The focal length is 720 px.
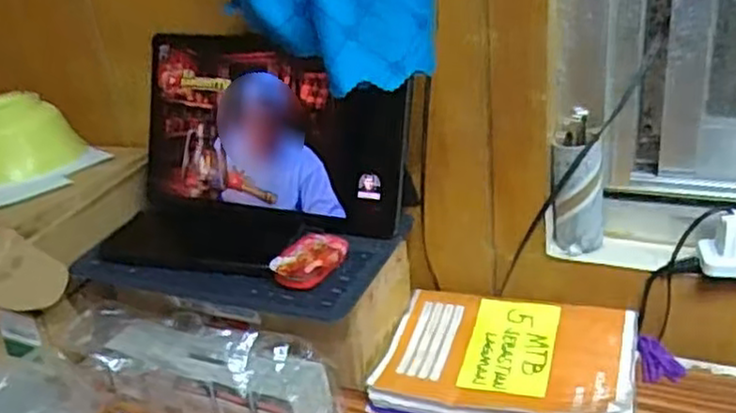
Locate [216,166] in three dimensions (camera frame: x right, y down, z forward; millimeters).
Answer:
(-144, -38, 687)

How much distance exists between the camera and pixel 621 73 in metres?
0.615

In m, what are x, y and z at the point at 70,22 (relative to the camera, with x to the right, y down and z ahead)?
(-0.307, -0.191, 0.745)

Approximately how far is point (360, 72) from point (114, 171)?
0.349 meters

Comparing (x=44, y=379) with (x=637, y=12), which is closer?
(x=637, y=12)

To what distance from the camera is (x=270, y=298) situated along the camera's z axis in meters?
0.567

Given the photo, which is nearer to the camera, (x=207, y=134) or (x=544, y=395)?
(x=544, y=395)

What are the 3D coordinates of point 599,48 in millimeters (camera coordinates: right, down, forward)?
(193, -132, 602)

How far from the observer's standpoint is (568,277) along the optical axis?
65.2 centimetres

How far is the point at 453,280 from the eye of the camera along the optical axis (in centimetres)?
69.6

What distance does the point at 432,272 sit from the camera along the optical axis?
700 mm

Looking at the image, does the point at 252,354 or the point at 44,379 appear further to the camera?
the point at 44,379

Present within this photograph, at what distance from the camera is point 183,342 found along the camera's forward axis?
59.0cm

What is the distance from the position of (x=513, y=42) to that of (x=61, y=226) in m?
0.421

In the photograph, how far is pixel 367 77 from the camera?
1.603 feet

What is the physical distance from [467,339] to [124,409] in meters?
0.304

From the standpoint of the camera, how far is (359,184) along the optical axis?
0.630 metres

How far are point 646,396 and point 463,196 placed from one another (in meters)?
0.227

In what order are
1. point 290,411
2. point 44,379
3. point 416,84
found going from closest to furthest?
point 290,411 → point 416,84 → point 44,379

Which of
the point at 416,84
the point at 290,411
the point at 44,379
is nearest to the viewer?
the point at 290,411

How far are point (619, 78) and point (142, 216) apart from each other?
1.589ft

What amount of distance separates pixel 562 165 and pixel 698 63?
139mm

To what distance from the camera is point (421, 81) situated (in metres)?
0.592
